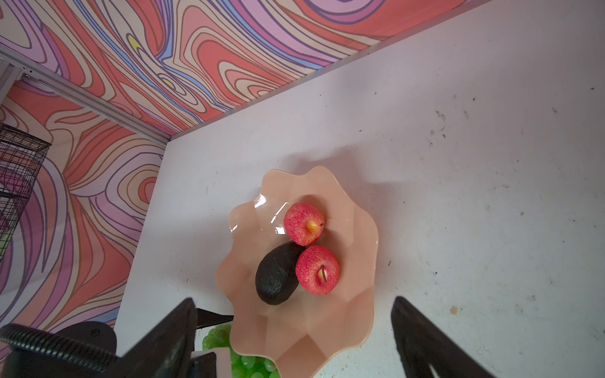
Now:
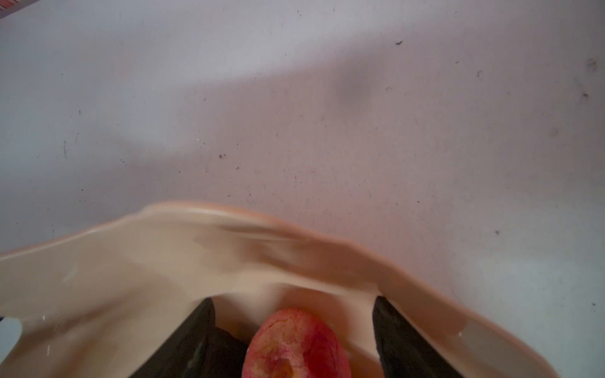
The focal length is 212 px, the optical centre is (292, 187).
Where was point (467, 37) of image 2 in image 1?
[389, 126]
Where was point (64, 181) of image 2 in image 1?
[204, 206]
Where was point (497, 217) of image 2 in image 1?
[407, 195]
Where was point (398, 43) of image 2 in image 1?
[363, 130]
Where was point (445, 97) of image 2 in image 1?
[382, 149]
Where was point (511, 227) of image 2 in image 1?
[413, 199]
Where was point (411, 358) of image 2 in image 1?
on the gripper
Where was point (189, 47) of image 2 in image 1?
[275, 138]
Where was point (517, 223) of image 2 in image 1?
[415, 197]
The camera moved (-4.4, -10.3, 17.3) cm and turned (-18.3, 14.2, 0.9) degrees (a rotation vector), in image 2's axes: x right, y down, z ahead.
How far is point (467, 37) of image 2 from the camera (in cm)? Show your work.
In image 1: (389, 126)
Lens distortion: small, but non-square pixels can throw off triangulation
Estimated depth ~ 13.7 cm
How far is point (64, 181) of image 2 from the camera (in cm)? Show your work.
In image 1: (204, 206)
Lens distortion: small
Corrected for the turn = (204, 206) rotated by (18.3, -14.2, -0.9) degrees = (130, 137)
Shift in x = 130 - 64 = 66 px
Pixels from centre = 130 - 292 = -162 px
Depth = (focal length * move right - pixels from centre * move ahead) / shift = (212 * (-4.4) - (-162) * 17.3) / 66 = (-932.8 - (-2802.6)) / 66 = 1869.8 / 66 = 28.3 cm
